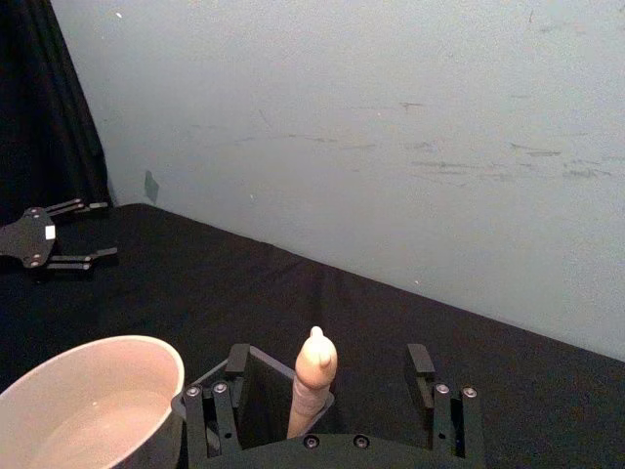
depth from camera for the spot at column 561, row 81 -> Approx. 30.6 centimeters
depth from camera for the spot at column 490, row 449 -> Approx. 28.1 centimeters
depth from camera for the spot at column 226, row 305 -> Approx. 47.6 centimeters
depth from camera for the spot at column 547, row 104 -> Approx. 31.8 centimeters
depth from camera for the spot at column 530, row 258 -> Approx. 37.4 centimeters
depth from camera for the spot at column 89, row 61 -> Approx. 81.0 centimeters
